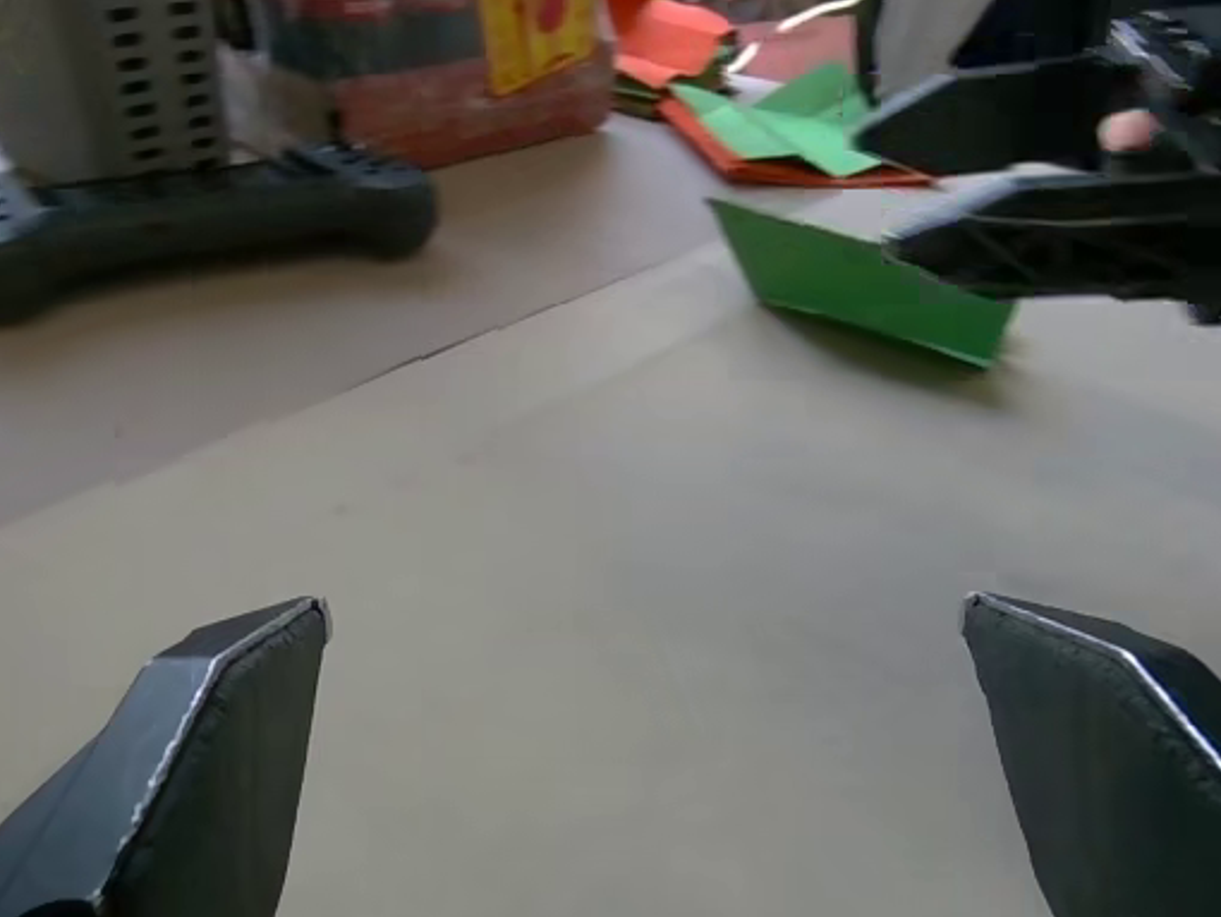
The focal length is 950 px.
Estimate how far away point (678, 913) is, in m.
0.176
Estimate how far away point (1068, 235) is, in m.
0.211
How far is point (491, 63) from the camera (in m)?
0.470
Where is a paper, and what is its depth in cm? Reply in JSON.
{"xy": [800, 266], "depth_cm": 37.5}
